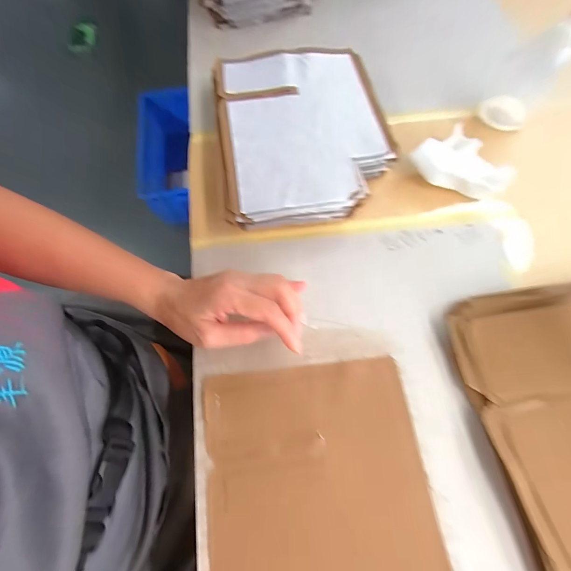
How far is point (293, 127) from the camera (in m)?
0.351
